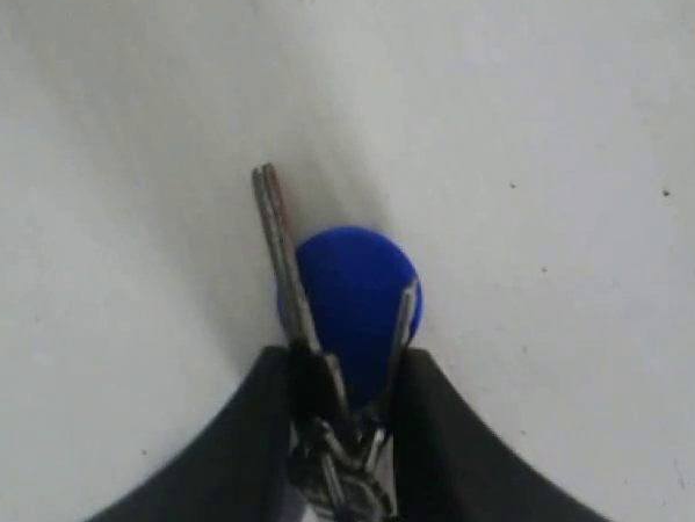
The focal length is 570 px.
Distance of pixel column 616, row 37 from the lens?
11.4 cm.
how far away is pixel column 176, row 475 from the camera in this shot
7.4 cm.
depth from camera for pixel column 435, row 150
11.7 cm.
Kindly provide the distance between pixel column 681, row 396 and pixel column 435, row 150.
7.6 cm.
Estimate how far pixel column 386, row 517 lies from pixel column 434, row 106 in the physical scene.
8.0 cm.
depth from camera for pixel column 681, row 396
12.7 cm.
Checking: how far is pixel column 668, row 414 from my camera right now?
12.7 cm.
